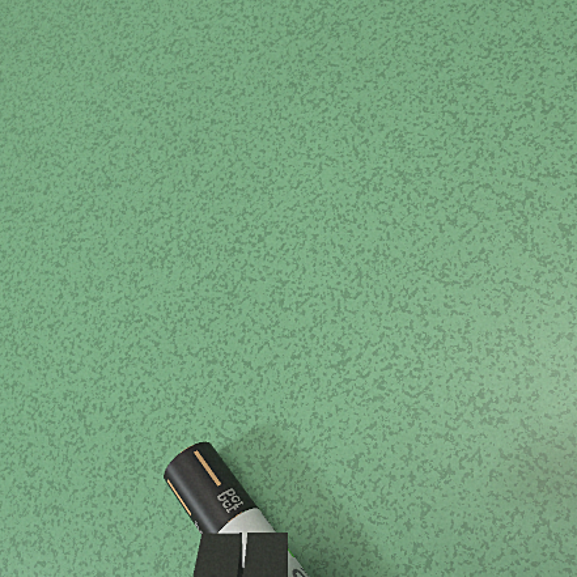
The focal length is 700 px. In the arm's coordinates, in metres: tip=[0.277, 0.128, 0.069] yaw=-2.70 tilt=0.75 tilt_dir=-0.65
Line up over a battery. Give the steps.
Battery: at (217, 497)
Going straight down, the gripper lands at: (313, 549)
Offset right in the picture ≈ -0.019 m
Offset up in the picture ≈ 0.011 m
Picture right, in the arm's axes = (cos(yaw), sin(yaw)) = (cos(-2.70), sin(-2.70)) = (-0.904, -0.427)
Picture up, in the arm's axes = (-sin(yaw), cos(yaw)) = (0.427, -0.904)
Move = offset right × picture right + offset up × picture up = -0.019 × (-0.904, -0.427) + 0.011 × (0.427, -0.904) = (0.022, -0.002) m
New position = tip + move = (0.277, 0.128) + (0.022, -0.002) = (0.299, 0.126) m
Length of the move = √(0.022² + (-0.002)²) = 0.022 m
Lined up to begin with (within 0.02 m)? 0.022 ≥ 0.02, so no
